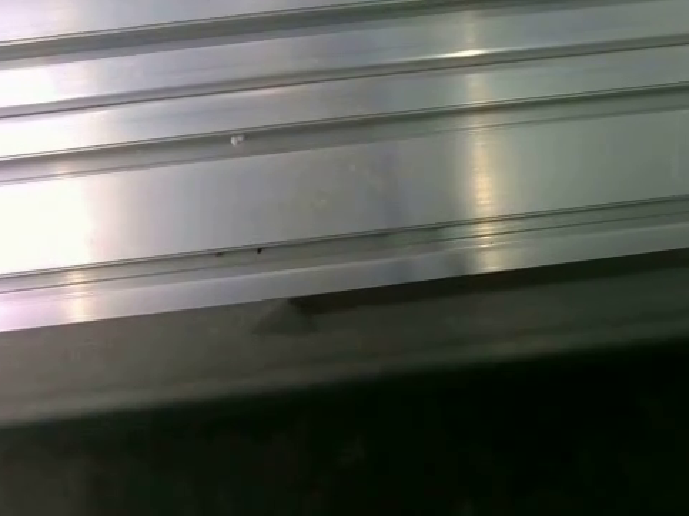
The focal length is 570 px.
Input: So how far away from us is the point at (x=76, y=244) in this picture? In mm, please.
Output: It's about 196 mm away.
Input: What's the range from the camera to the point at (x=350, y=215)? In mm, please.
Output: About 206 mm.
Input: Compute the depth of the point at (x=46, y=195) in camera coordinates. In mm, please.
Output: Roughly 195 mm from the viewpoint.
Input: So is the point at (x=571, y=116) further from the camera than 510 mm, would you say?
Output: no
Input: Give the depth of the point at (x=512, y=148) relative to the camera. In mm, please.
Output: The point at (x=512, y=148) sits about 211 mm away.
Input: How far away does the point at (x=424, y=193) sit from the point where this was shot? In mm, please.
Output: Somewhere near 208 mm.
Input: What's the depth of the point at (x=468, y=158) in this frame? In mm, please.
Output: That's 209 mm.
